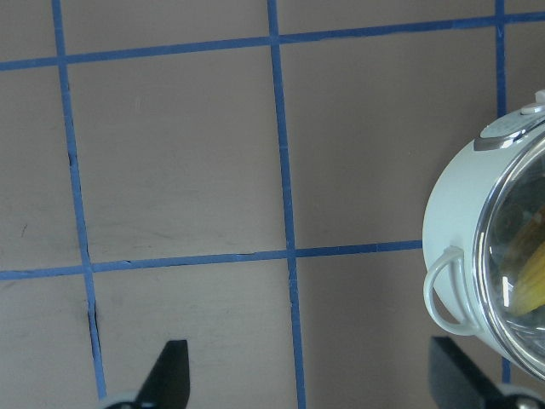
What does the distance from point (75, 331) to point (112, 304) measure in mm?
59

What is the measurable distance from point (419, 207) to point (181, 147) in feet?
0.910

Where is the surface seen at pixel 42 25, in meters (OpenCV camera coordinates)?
(-0.263, -0.199, 0.439)

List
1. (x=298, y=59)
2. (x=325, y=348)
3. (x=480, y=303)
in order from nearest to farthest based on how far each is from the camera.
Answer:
(x=480, y=303) < (x=298, y=59) < (x=325, y=348)

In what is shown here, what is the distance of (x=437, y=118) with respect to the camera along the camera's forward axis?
1.425ft

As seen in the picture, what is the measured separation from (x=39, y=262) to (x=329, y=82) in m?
0.398

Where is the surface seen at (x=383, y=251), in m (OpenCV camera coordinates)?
(0.123, 0.055, 0.451)

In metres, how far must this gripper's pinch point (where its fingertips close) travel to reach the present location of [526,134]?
0.267

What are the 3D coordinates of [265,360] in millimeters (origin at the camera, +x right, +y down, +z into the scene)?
(-13, 186, 468)

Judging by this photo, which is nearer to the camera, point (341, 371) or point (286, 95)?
point (286, 95)

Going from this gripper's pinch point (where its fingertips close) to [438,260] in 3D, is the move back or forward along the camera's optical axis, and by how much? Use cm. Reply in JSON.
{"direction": "forward", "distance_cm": 16.7}

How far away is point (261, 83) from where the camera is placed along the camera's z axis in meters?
0.437

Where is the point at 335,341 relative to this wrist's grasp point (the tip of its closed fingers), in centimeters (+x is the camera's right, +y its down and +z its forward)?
(5.8, 10.3, 30.2)

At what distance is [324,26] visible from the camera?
42.9cm

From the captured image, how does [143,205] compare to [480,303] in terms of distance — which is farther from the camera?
[143,205]

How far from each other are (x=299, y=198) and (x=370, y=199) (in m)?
0.081

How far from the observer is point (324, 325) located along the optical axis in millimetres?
461

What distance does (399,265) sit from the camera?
1.482 feet

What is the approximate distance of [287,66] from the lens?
435mm

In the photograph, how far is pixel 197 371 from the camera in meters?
0.472

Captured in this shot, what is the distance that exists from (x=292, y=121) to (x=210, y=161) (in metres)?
0.103

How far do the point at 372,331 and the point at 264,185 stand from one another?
0.213 metres

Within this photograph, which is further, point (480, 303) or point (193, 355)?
point (193, 355)

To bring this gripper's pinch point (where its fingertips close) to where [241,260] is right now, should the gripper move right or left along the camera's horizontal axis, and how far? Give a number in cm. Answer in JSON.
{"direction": "left", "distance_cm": 5.2}

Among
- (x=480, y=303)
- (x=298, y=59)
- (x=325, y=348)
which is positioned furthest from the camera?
(x=325, y=348)

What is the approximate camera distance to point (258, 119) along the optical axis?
1.448 feet

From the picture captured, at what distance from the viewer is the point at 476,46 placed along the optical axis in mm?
426
